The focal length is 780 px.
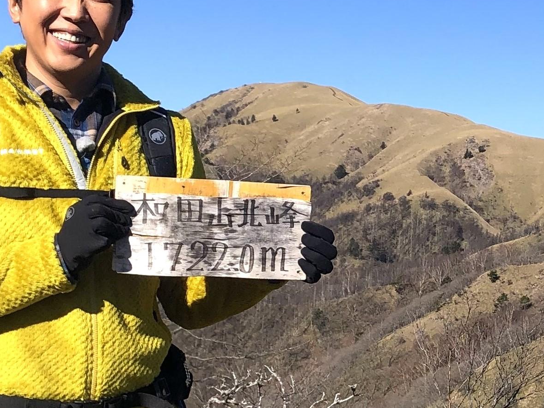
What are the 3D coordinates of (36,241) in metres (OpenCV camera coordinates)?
(-0.49, 0.08, 1.61)

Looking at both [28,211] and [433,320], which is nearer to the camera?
[28,211]

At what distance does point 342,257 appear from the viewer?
65.5 m

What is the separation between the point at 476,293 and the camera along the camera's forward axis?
43059mm

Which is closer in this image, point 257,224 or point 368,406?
point 257,224

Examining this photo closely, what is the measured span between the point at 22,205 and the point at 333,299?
53.6 metres

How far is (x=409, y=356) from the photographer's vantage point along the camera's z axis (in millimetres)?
37474

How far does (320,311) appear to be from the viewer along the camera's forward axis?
50.0m

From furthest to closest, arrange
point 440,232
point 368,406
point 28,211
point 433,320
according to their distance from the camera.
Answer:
point 440,232 > point 433,320 > point 368,406 > point 28,211

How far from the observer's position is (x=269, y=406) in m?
11.4

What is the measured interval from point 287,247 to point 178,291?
0.37 meters

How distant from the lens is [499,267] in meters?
46.9

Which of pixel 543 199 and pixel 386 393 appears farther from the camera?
pixel 543 199

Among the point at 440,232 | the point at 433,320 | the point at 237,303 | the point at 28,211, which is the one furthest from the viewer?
the point at 440,232

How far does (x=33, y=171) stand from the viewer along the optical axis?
1.75m

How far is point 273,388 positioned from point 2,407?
17.9m

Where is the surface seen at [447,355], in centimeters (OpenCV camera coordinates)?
(648, 561, 2903)

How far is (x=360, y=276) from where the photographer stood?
60.5 meters

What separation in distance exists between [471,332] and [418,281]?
2382 cm

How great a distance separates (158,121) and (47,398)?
741mm

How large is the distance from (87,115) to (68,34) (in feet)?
0.69

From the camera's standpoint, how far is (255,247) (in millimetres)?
1922

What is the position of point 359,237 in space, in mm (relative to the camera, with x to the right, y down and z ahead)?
(7704, 2926, 68899)
